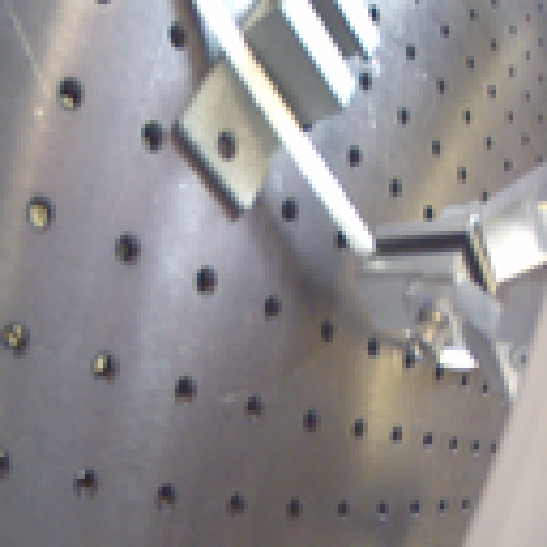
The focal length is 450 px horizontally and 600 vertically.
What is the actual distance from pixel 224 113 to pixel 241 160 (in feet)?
0.04

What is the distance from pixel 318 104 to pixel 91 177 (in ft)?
0.22

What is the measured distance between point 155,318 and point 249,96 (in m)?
0.06

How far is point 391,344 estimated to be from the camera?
18.1 cm

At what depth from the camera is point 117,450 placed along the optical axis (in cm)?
11.6

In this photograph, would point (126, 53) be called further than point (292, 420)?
No

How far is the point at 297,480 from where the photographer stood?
15.4cm

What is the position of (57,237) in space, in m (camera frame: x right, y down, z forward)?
(-0.056, -0.008, 0.105)

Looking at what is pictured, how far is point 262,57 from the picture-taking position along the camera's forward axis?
126mm

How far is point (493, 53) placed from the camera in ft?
0.77

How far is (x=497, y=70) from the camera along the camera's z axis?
9.37 inches

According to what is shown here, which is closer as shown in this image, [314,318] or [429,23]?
[314,318]

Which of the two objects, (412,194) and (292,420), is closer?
(292,420)

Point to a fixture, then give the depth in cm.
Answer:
(258, 117), 13.6 cm

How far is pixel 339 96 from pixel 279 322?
0.191 feet

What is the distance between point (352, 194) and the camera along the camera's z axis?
16.6cm

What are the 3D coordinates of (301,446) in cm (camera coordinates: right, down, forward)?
(0.8, 4.5, 15.4)

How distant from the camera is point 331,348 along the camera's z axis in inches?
6.35
